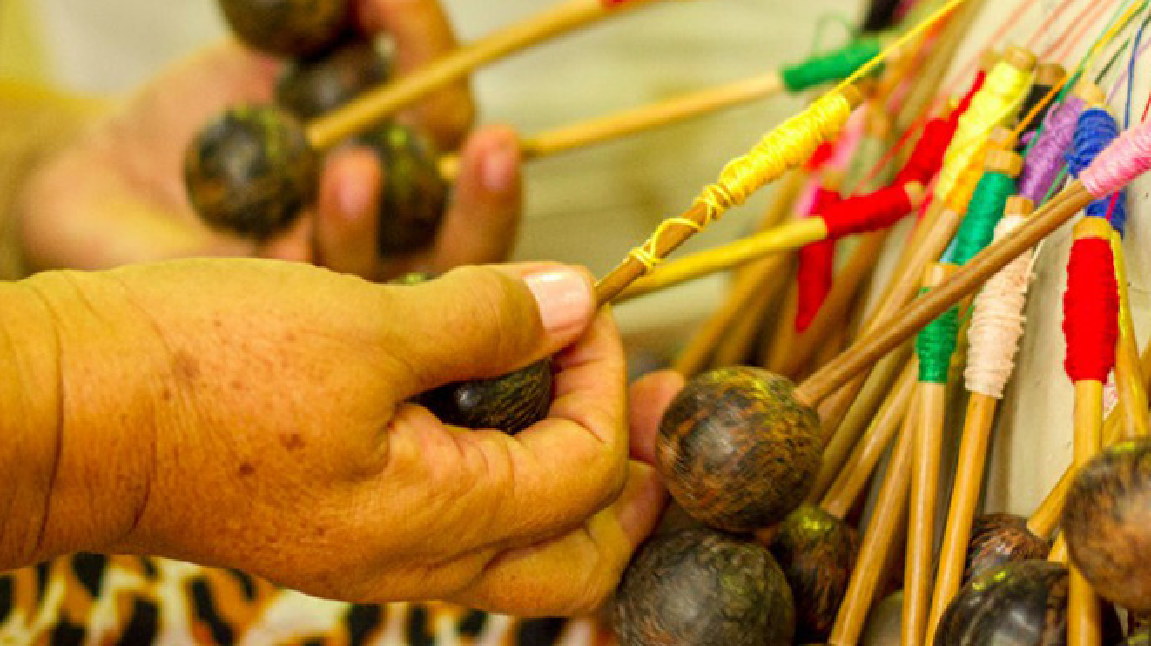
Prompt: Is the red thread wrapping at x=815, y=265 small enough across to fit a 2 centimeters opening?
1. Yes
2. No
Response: 1. Yes

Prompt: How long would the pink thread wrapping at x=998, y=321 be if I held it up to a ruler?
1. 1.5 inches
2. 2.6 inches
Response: 1. 1.5 inches

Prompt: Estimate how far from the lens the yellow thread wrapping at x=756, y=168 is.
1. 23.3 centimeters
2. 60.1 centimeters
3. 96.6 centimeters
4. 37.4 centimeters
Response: 4. 37.4 centimeters

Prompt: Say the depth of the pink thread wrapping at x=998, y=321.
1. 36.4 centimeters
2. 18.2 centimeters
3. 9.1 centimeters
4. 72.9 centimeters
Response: 1. 36.4 centimeters

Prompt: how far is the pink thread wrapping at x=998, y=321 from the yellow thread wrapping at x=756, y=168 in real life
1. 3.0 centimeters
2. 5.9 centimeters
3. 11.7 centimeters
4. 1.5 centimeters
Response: 2. 5.9 centimeters

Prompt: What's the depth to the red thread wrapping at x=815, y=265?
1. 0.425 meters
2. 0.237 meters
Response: 1. 0.425 meters

